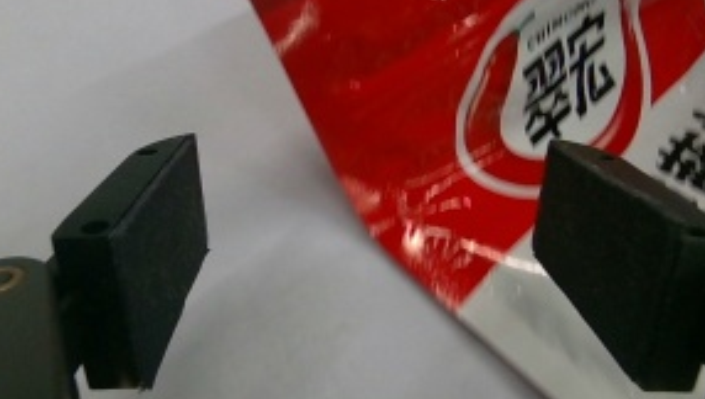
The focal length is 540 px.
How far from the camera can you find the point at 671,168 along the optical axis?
16.0 cm

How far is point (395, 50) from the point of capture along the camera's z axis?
0.143 metres

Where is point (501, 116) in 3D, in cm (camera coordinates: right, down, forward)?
(4.3, -2.4, 15.7)

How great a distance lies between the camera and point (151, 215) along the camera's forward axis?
3.14 inches

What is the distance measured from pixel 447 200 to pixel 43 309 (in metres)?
0.104

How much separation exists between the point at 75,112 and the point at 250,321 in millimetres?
78

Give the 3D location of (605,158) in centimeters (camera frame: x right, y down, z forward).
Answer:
(4.5, -0.7, 9.8)

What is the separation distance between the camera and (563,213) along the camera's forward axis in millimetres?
100

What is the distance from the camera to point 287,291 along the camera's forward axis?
13.0 centimetres

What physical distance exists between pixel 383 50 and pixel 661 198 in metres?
0.082

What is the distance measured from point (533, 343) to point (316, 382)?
0.170 feet

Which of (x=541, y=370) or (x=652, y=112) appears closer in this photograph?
(x=541, y=370)

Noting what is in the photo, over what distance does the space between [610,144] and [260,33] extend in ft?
0.375

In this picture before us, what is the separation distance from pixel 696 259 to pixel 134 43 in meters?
0.155

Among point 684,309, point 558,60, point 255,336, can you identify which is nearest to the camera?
point 684,309

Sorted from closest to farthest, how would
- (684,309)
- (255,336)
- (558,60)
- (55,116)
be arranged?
(684,309) < (255,336) < (55,116) < (558,60)

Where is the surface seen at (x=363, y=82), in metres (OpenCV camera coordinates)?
(0.003, -0.032, 0.144)

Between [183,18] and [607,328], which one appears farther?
[183,18]

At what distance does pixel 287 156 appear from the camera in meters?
0.150

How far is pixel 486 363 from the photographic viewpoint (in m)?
0.129

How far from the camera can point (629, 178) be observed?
87 mm

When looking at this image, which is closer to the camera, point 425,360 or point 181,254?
point 181,254

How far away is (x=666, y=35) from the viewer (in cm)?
18.8
